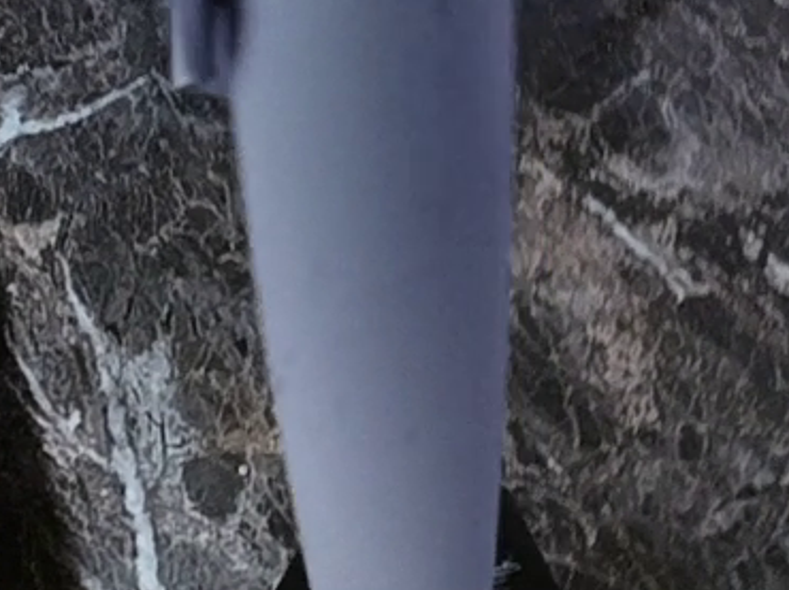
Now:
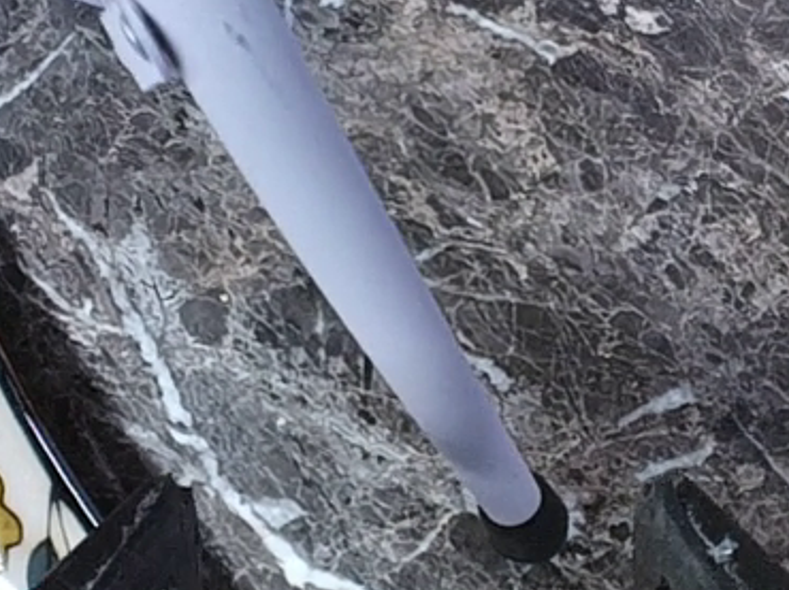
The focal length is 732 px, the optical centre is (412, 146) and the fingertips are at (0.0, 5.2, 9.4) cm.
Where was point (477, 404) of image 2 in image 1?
out of view
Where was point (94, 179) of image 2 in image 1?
[123, 268]
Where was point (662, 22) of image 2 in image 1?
out of view
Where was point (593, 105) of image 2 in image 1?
[712, 361]
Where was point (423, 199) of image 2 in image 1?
[505, 422]
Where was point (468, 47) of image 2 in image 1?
[595, 255]
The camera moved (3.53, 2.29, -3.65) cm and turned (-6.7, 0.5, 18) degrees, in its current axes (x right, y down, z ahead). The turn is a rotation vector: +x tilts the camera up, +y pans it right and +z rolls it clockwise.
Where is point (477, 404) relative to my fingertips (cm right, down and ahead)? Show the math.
Match in image 1: out of view, so can't triangulate
Estimated depth ~ 11.3 cm
Right of the camera ~ 1.0 cm
Down from the camera ~ 4.2 cm
Offset = (right, down, depth) - fingertips = (1.0, 4.2, 11.3) - (0.0, 5.2, 9.4) = (1.0, -1.0, 1.9) cm
Is that point where the fingertips would close? no
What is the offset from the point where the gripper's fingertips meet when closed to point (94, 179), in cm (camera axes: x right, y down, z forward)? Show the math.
Match in image 1: (123, 268)
Lens distortion: too large to triangulate
Estimated depth ~ 22.3 cm
Right of the camera ~ -10.3 cm
Down from the camera ~ 1.1 cm
Offset = (right, down, depth) - fingertips = (-10.3, 1.1, 22.3) - (0.0, 5.2, 9.4) = (-10.3, -4.1, 12.9) cm
Is that point where the fingertips would close? no
